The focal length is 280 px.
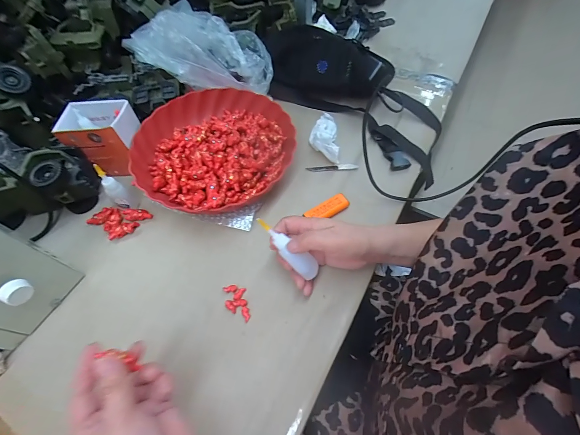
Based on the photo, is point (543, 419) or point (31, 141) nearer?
point (543, 419)

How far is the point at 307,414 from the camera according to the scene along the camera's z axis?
0.297 meters

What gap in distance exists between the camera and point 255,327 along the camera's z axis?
33.6 centimetres

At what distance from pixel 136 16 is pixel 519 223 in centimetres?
69.8

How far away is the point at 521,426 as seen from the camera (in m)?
0.136

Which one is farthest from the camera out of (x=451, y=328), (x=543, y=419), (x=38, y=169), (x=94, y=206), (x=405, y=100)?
(x=405, y=100)

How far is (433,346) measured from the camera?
225 mm

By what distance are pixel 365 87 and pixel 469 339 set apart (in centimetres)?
44.1

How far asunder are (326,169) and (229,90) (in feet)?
0.723

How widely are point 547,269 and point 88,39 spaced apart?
2.152 feet

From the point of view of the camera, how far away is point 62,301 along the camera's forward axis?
365 mm

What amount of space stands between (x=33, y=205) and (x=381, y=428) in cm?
53.5

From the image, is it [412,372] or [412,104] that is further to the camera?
[412,104]

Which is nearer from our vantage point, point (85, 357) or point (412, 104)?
point (85, 357)

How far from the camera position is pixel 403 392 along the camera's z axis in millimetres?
221

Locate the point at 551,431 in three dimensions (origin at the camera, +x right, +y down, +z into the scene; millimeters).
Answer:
(118, 97, 128)

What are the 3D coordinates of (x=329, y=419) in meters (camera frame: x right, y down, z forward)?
(0.055, 0.280, 0.391)

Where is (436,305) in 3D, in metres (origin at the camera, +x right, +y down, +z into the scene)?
(0.127, 0.076, 0.246)

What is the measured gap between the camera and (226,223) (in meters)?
0.400

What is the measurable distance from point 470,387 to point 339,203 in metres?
0.267

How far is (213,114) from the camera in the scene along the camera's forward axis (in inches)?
20.33

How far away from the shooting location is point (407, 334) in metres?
0.259

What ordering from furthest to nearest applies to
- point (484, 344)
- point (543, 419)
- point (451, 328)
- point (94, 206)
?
1. point (94, 206)
2. point (451, 328)
3. point (484, 344)
4. point (543, 419)
